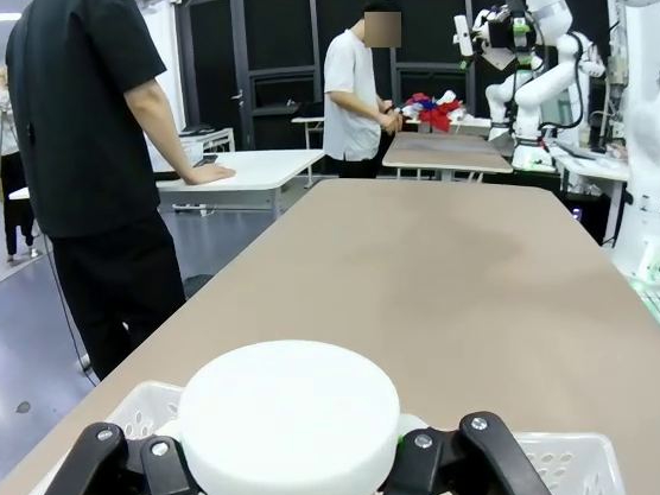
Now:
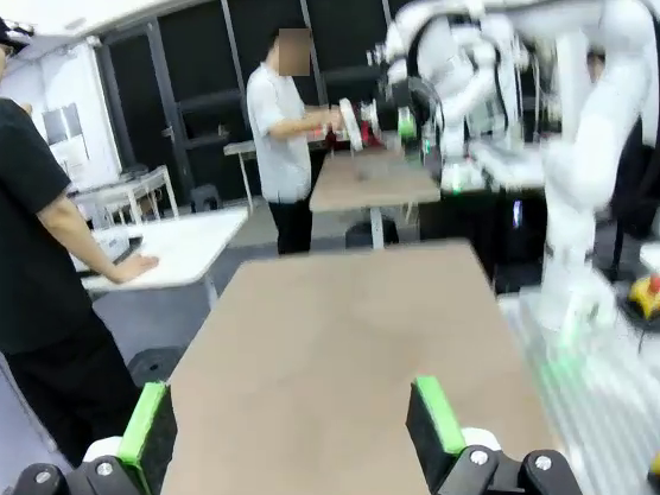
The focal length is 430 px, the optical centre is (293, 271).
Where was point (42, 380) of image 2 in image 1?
[89, 272]
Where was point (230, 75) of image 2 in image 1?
[308, 52]
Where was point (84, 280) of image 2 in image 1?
[157, 182]
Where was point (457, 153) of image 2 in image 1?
[531, 136]
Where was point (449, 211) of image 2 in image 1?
hidden
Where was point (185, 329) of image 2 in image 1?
hidden
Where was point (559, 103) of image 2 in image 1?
[624, 123]
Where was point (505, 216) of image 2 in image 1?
hidden
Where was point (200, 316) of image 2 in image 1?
hidden
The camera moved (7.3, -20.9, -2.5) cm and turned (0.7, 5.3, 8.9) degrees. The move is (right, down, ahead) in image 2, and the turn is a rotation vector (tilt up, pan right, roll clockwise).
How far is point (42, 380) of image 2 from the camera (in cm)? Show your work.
In image 1: (89, 272)
Lens distortion: too large to triangulate
Depth by eye ≈ 110.4 cm
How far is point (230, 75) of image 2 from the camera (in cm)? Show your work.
In image 1: (308, 52)
Lens distortion: too large to triangulate
Depth by eye ≈ 461.8 cm
